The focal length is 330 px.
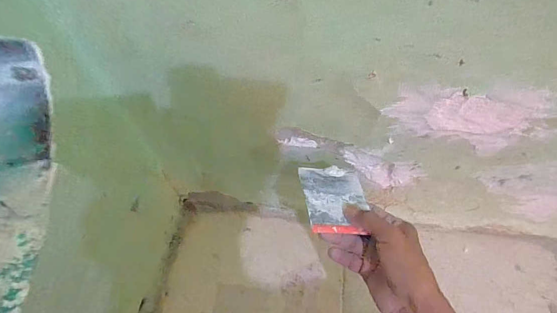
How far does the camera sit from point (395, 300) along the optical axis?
1.016 feet

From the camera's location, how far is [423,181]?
490mm

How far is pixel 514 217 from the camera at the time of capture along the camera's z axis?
1.888ft

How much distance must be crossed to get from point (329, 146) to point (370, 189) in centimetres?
14.5

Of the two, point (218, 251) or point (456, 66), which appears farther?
point (218, 251)

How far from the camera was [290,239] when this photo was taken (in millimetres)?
627

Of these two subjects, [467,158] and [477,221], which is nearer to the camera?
[467,158]

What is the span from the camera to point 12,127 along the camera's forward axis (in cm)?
9.9

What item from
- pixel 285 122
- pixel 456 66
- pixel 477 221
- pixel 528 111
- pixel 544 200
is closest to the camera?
pixel 456 66

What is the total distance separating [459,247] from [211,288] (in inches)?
18.55

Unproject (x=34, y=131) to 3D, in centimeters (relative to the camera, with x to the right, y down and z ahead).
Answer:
(-7.2, -0.8, 10.1)

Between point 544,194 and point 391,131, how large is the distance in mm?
295

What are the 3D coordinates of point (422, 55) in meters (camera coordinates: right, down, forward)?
(0.131, -0.092, 0.291)

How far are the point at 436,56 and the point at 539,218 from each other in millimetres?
454

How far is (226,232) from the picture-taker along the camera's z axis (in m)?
0.648

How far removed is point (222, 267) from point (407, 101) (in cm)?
45.5

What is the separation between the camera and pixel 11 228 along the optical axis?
9.9 cm

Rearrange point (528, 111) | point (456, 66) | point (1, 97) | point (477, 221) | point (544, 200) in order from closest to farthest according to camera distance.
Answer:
point (1, 97)
point (456, 66)
point (528, 111)
point (544, 200)
point (477, 221)

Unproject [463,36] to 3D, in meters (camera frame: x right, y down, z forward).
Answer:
(0.157, -0.102, 0.268)

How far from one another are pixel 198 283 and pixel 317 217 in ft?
1.150

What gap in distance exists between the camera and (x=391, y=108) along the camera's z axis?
349 mm

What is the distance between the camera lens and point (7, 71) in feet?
0.321

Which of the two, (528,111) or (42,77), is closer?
(42,77)
